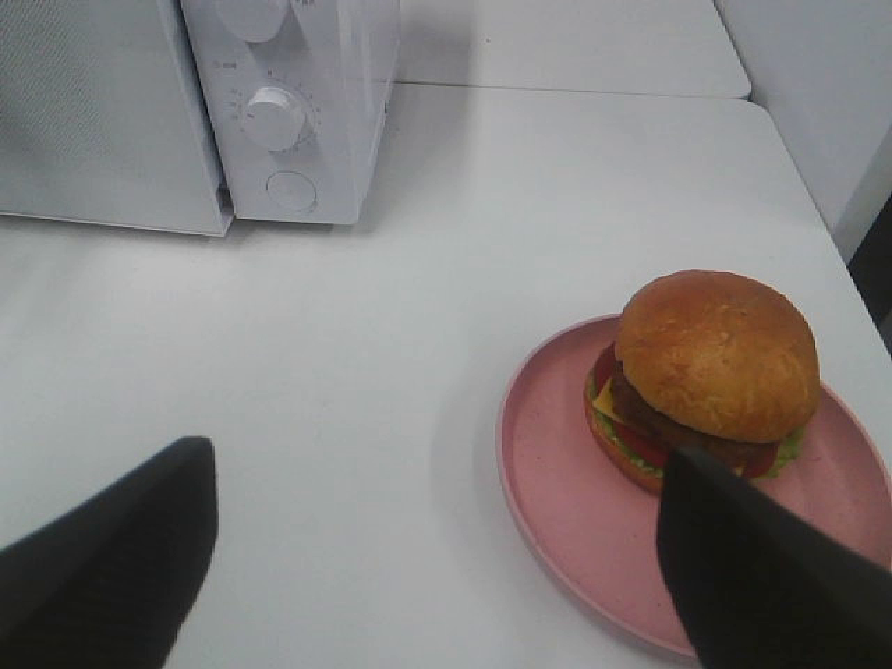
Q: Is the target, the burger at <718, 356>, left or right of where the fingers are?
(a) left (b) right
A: b
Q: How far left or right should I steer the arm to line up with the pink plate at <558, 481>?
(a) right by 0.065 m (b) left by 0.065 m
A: a
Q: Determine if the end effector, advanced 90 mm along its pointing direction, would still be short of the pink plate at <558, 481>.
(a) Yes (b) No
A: a
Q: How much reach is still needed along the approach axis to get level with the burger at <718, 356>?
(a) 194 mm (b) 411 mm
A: a
